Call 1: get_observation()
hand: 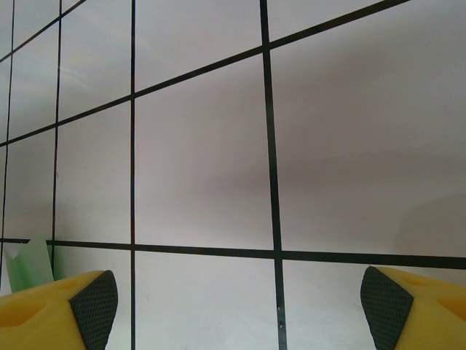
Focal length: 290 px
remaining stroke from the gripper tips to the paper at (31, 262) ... 12.1 cm
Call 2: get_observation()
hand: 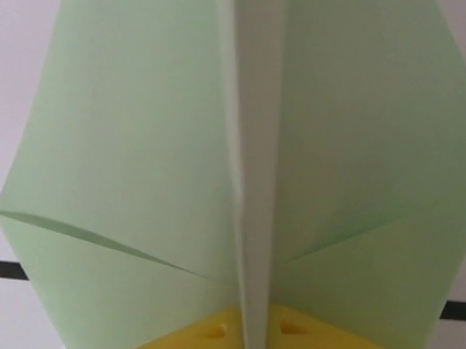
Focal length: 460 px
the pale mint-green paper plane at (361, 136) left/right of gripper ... right
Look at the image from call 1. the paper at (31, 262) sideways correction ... left 17.8 cm
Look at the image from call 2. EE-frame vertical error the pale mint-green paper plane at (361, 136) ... up 3.8 cm
